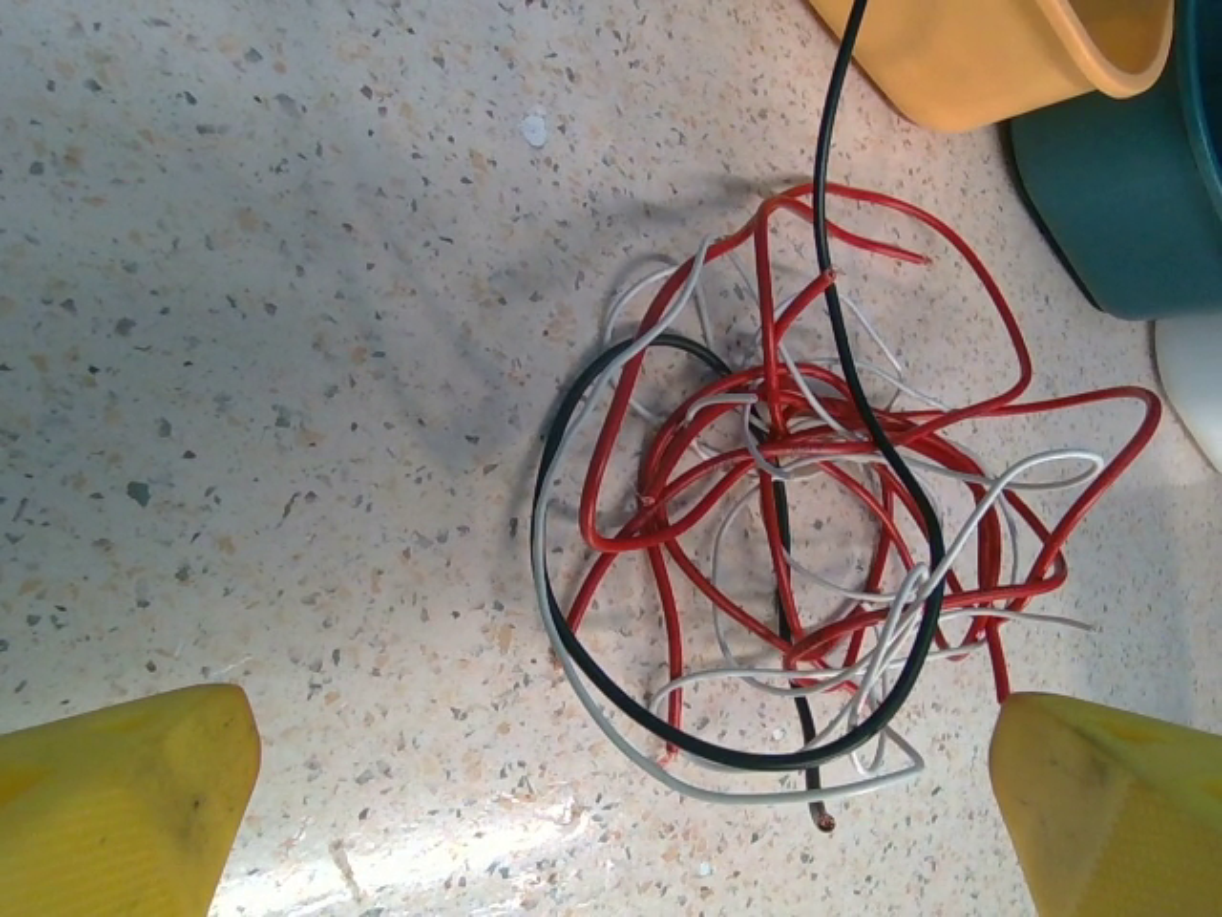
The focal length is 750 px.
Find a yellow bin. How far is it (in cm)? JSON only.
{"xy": [961, 65], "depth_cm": 22.6}
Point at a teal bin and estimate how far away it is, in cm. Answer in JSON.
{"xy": [1121, 176], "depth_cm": 27.1}
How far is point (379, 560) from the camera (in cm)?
15.0
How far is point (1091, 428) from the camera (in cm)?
33.9
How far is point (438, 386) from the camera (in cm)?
15.9
